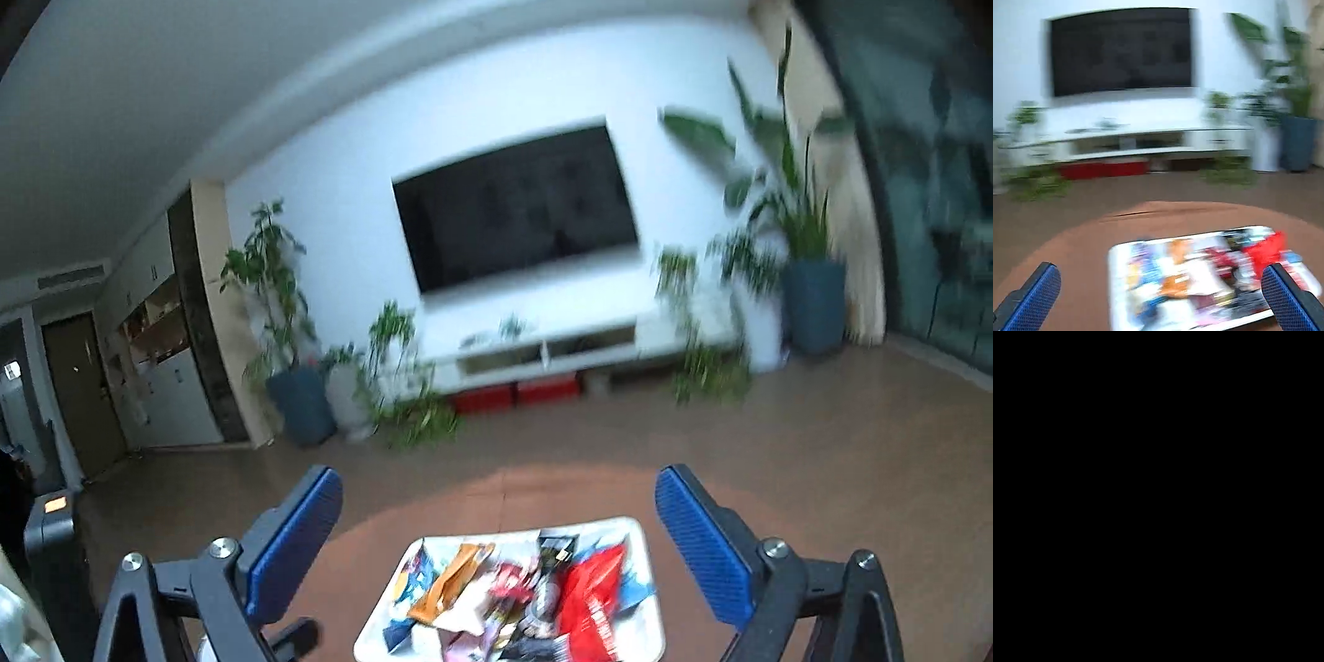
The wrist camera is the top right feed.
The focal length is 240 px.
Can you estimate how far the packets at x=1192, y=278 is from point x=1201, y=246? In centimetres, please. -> approximately 7.1 cm
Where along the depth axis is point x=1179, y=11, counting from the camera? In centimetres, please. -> approximately 181.0 cm
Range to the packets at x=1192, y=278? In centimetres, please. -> approximately 28.3 cm
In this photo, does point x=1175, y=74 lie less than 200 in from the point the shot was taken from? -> yes
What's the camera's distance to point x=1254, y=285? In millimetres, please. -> approximately 267 mm
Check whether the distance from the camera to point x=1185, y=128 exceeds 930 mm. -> yes
